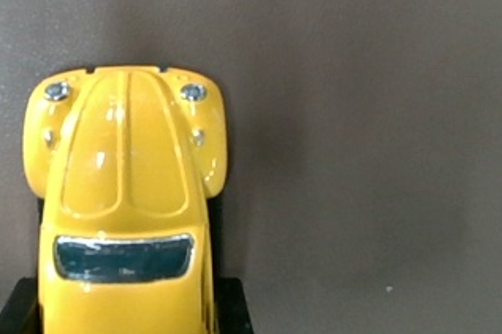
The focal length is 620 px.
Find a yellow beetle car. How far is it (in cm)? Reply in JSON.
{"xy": [124, 141], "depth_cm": 13.3}
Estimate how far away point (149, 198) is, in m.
0.13
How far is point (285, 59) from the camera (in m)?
0.15
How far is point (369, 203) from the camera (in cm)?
16.0
